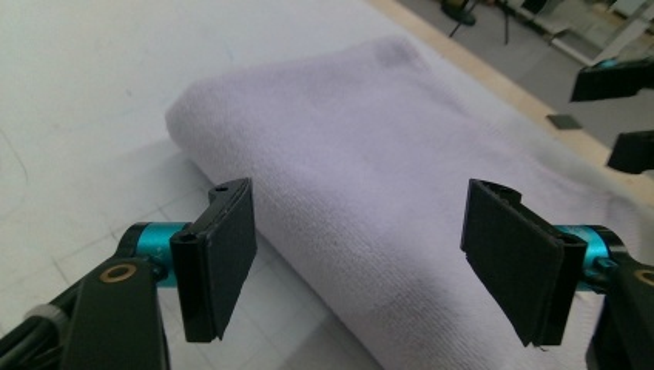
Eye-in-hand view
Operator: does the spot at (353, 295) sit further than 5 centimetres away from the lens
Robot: yes
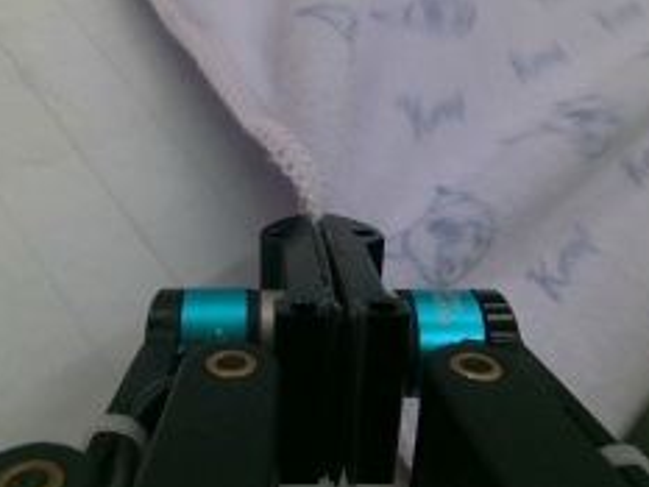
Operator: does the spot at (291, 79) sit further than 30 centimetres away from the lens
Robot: no
